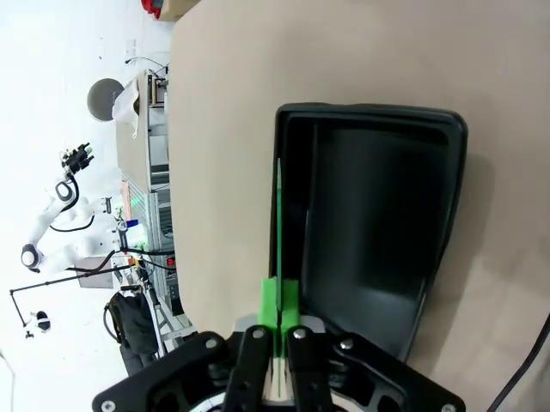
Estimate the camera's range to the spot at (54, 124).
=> Depth: 223.2 cm.
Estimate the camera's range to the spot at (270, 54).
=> Depth: 26.4 cm.
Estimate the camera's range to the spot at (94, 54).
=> Depth: 230.5 cm.
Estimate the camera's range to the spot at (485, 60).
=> Depth: 11.9 cm.
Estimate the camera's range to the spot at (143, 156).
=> Depth: 136.8 cm.
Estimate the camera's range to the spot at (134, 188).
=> Depth: 172.3 cm.
